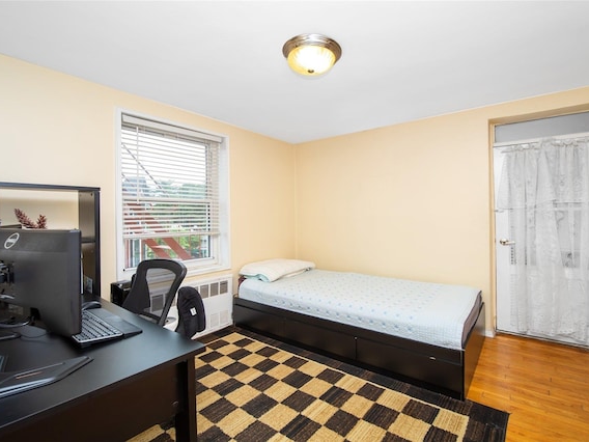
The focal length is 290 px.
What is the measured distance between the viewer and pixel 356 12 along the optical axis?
5.24ft

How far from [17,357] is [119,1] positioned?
171cm

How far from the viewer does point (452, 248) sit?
10.3 ft

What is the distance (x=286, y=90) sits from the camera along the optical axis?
2.59 metres

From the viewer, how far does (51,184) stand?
7.37 ft

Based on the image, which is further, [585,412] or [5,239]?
[585,412]

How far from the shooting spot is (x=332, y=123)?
349cm

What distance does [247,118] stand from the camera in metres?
3.32

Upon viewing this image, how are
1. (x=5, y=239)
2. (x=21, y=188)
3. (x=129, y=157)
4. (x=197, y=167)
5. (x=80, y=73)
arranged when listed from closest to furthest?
(x=5, y=239), (x=21, y=188), (x=80, y=73), (x=129, y=157), (x=197, y=167)

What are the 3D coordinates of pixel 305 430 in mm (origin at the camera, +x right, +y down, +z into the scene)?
(70, 1274, 1769)

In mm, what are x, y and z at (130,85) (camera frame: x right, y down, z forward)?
(-1393, -1151, 2515)

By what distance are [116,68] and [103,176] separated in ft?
2.87

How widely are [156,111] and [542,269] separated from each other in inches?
161

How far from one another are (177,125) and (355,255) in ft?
8.61

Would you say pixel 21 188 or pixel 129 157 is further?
pixel 129 157

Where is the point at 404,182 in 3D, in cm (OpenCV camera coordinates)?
(134, -47, 346)

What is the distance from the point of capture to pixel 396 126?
351cm

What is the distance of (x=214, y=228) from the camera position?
3.50 metres

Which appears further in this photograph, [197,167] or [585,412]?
[197,167]

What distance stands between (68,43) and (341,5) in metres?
1.75

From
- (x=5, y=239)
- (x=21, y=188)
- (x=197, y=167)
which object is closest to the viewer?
(x=5, y=239)

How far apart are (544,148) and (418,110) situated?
49.9 inches

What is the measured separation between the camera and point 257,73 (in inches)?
89.7
